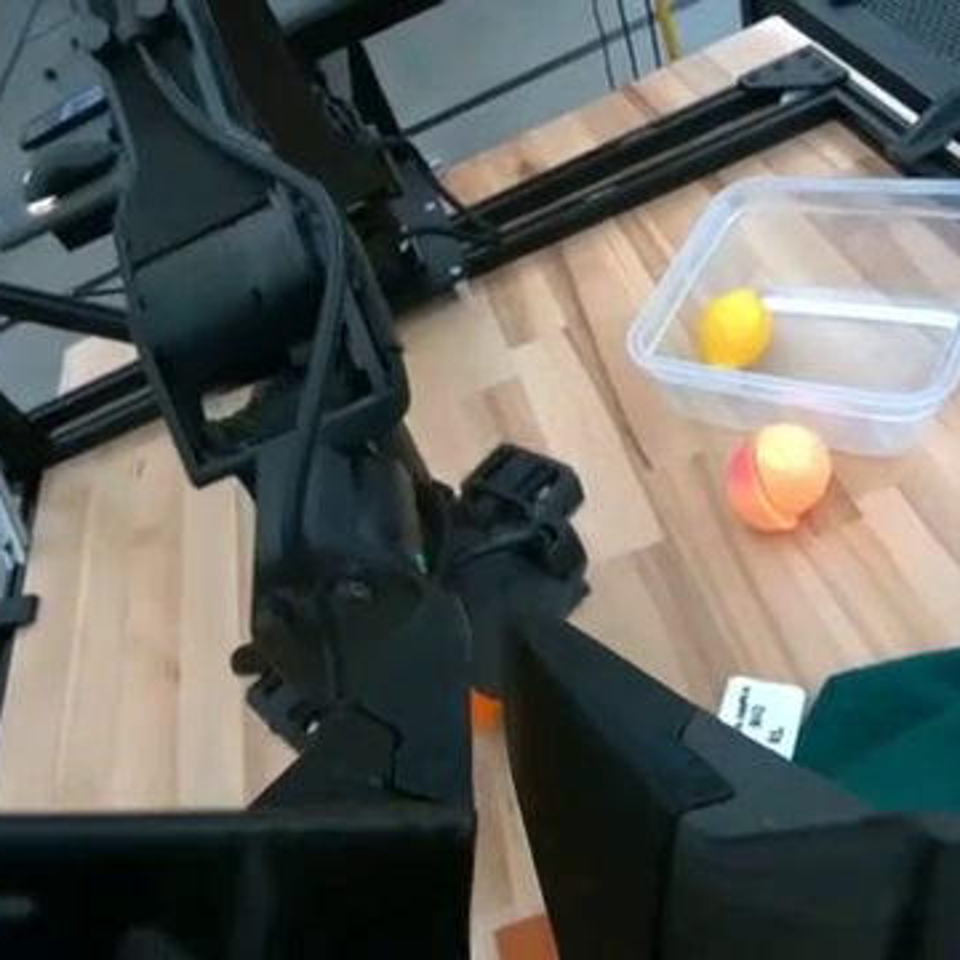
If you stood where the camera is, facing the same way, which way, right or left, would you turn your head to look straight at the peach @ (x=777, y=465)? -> Right
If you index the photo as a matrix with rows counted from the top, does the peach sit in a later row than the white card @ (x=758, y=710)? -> No
